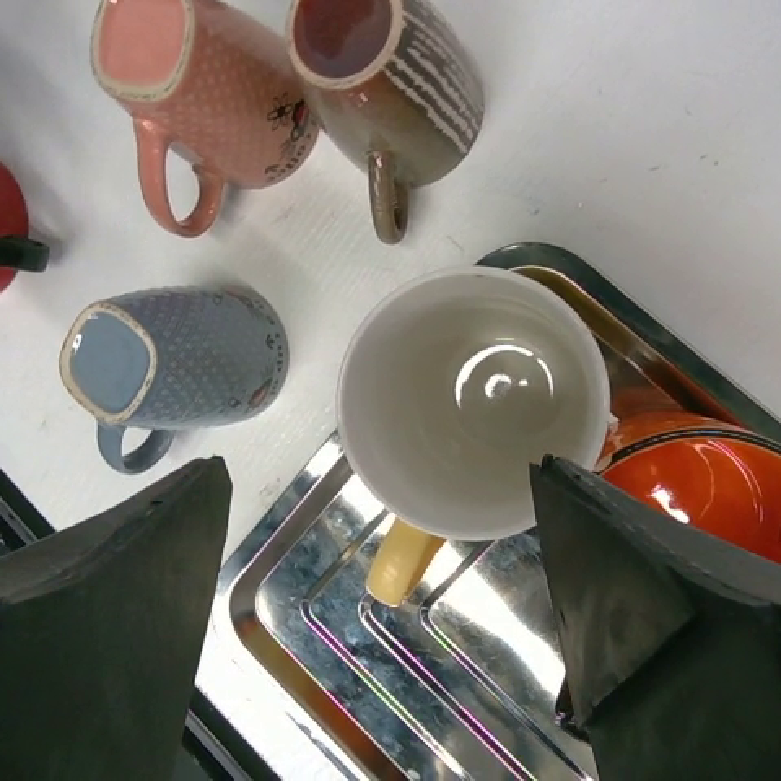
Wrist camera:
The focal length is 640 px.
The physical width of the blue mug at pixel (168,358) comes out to 6 cm.
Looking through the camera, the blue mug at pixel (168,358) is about 24 cm away.
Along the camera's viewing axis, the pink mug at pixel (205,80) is 23 cm out.
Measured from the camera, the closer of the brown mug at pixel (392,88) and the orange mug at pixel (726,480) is the brown mug.
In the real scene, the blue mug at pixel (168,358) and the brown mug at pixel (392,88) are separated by 13 cm, point to point.
